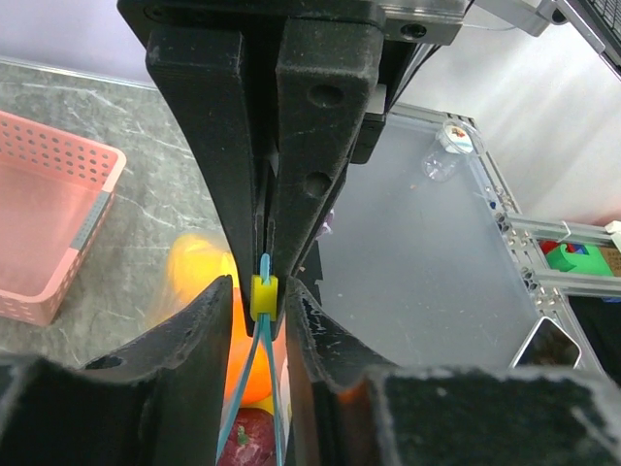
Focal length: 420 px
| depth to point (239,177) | 4.8 inches |
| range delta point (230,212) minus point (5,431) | 4.1 inches |
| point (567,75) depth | 44.6 inches |
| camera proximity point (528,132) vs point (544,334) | point (544,334) |
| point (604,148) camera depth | 58.0 inches |
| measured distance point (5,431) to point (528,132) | 57.2 inches |
